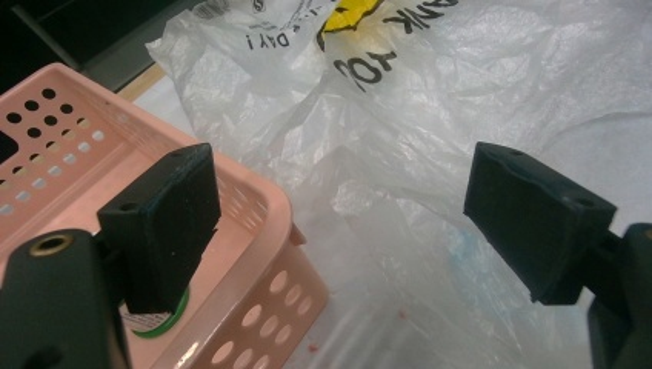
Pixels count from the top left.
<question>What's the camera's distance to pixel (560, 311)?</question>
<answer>Estimated at 13.8 centimeters.</answer>
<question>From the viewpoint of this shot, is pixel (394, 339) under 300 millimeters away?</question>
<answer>Yes.</answer>
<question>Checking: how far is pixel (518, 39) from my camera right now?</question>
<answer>It's 23.9 centimeters away.</answer>
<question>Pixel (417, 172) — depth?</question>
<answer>Somewhere near 19.8 centimeters.</answer>
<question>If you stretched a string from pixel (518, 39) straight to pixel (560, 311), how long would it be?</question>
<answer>19.2 centimeters</answer>
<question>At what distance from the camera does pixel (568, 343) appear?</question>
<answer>Around 13.1 centimeters.</answer>
